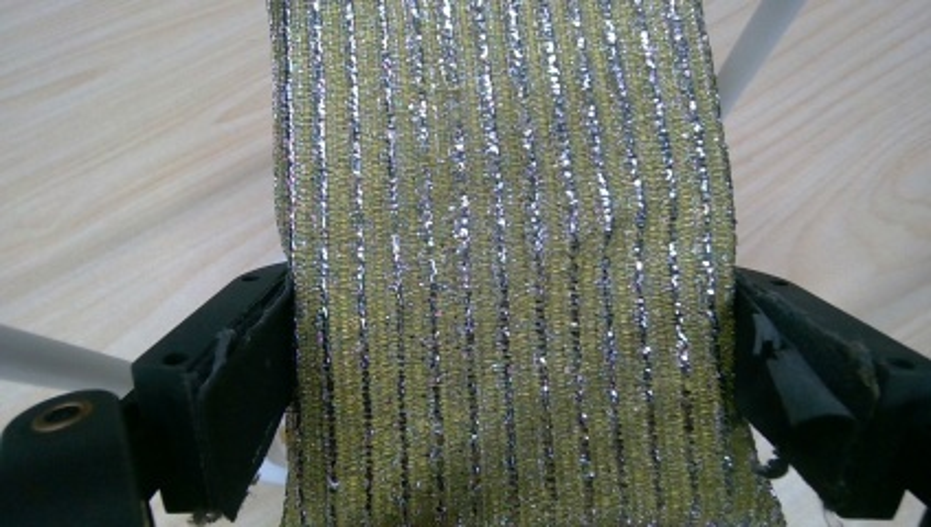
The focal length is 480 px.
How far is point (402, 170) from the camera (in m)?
0.08
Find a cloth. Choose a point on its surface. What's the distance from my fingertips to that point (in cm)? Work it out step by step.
Where the fingertips would meet: at (506, 295), depth ≈ 11.4 cm
Cloth: at (506, 207), depth ≈ 8.2 cm
Ahead = object depth - fingertip depth = 8.2 - 11.4 = -3.2 cm
Right of the fingertips ≈ -0.3 cm
Down from the fingertips ≈ -1.7 cm
Distance = √(ahead² + right² + down²) = √((-3.2)² + (-0.3)² + (-1.7)²) = 3.6 cm
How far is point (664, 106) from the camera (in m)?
0.08
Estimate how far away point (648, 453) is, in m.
0.08
